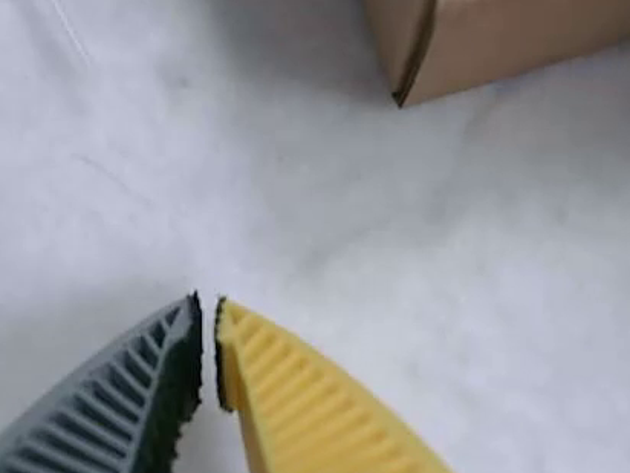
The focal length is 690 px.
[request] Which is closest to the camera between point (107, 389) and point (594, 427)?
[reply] It looks like point (107, 389) is nearer.
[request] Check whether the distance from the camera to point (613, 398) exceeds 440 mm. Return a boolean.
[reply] False
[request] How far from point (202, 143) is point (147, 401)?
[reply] Close to 96 mm.
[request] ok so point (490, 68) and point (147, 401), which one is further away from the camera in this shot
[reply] Point (490, 68) is farther.
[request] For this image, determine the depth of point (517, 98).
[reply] I'd say 189 mm.
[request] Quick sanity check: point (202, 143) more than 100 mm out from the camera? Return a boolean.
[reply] True
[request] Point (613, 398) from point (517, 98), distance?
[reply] Best guess: 79 mm.
